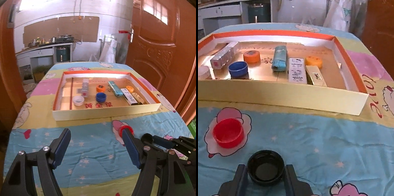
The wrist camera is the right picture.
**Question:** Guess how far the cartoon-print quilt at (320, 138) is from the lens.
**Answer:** 15.3 centimetres

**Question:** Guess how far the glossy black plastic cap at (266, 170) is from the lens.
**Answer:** 11.5 centimetres

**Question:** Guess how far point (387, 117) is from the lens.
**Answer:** 19.2 centimetres

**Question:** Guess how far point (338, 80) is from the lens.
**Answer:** 24.1 centimetres

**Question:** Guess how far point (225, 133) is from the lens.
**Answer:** 14.0 centimetres

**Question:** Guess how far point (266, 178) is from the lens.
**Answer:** 10.9 centimetres

